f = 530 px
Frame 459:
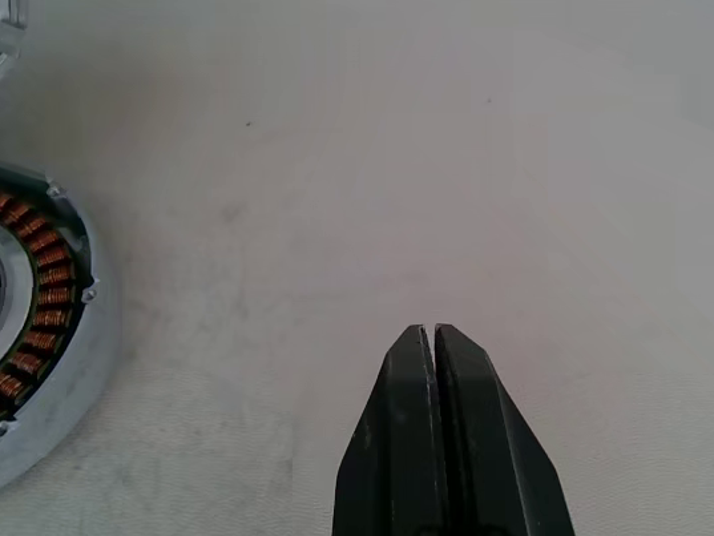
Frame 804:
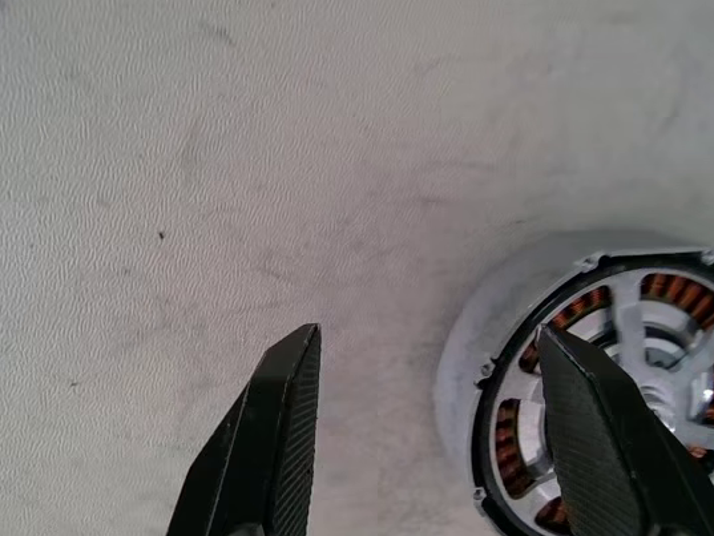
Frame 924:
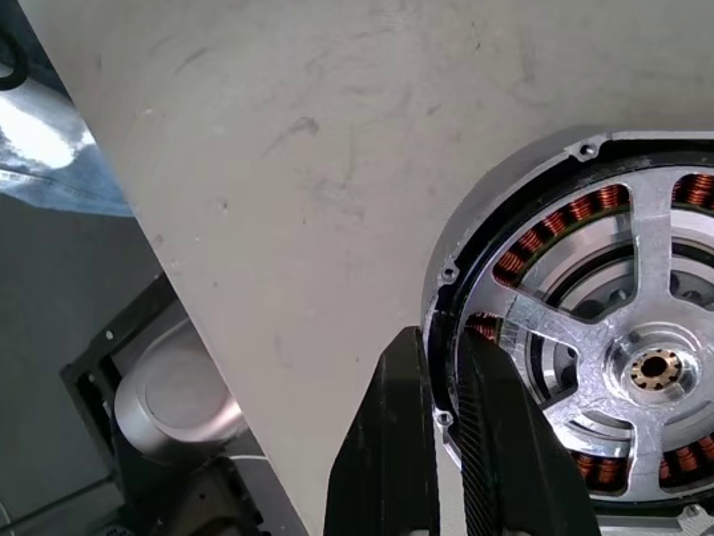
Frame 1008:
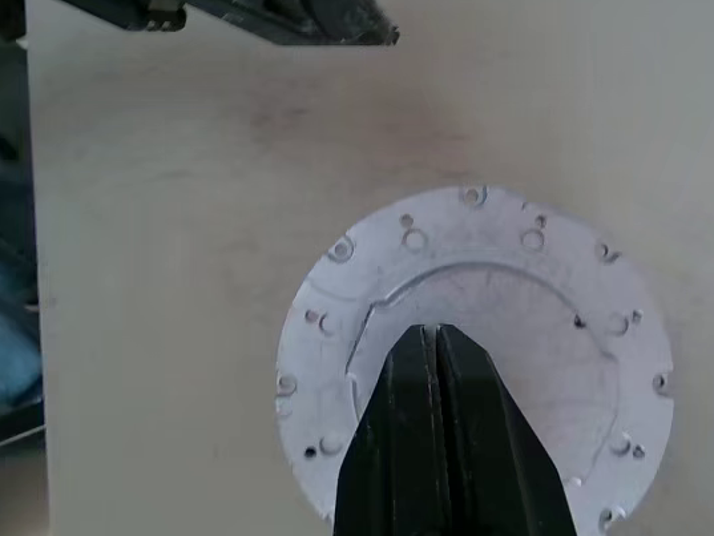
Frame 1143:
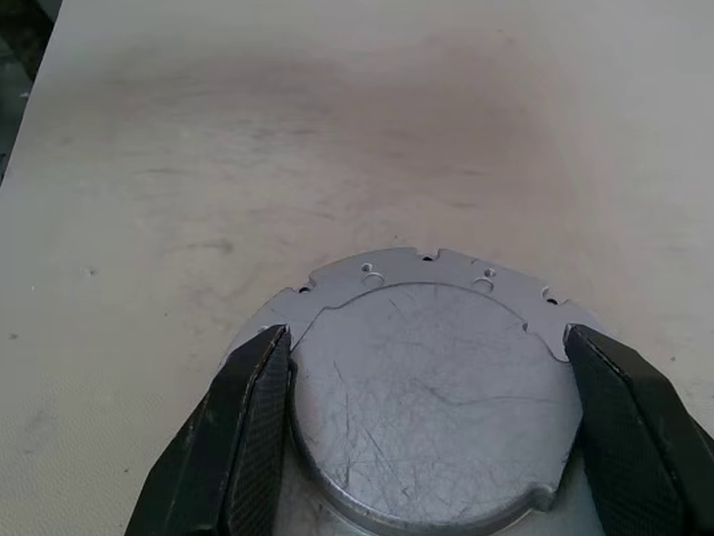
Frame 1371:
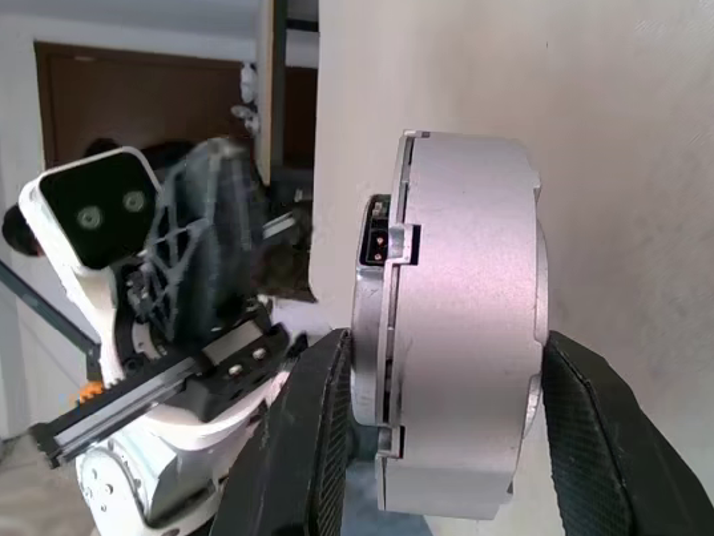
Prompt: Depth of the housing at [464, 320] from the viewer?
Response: 8.5 cm

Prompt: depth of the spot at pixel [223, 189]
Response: 11.5 cm

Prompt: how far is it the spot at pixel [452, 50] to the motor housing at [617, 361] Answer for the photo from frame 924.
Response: 11.3 cm

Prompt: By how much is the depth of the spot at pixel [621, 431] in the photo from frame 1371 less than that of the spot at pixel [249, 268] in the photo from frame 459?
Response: 9.0 cm

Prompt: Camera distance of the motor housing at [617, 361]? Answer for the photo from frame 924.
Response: 9.5 cm

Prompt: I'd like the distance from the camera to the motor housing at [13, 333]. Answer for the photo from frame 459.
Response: 12.8 cm

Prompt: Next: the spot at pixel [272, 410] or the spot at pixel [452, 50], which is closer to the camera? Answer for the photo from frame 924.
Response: the spot at pixel [452, 50]

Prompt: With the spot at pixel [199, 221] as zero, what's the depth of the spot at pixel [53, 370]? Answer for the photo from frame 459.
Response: -4.2 cm

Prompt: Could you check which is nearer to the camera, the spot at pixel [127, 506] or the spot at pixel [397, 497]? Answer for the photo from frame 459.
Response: the spot at pixel [397, 497]

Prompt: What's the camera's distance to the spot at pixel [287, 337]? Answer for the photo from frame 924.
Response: 19.6 cm

